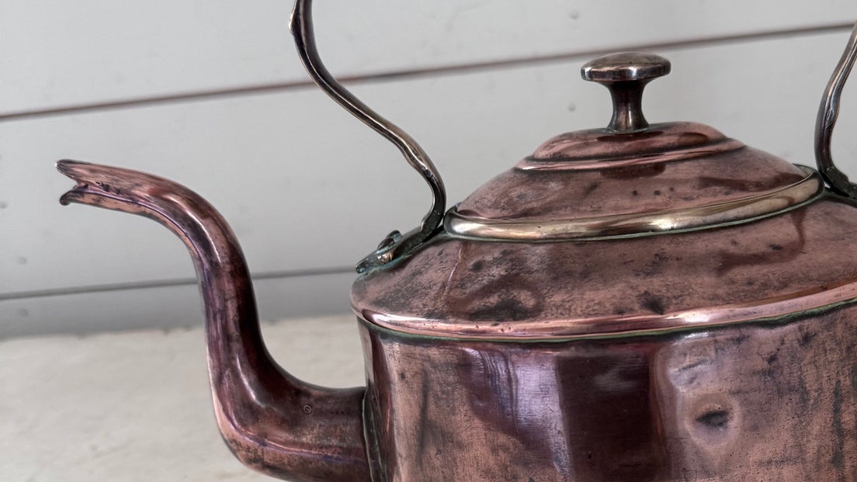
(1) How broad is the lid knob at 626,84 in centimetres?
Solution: 2.0 centimeters.
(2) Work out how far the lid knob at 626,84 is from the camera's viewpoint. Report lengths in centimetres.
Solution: 43.8 centimeters.
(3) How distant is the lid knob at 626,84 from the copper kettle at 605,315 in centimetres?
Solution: 7.7 centimeters.
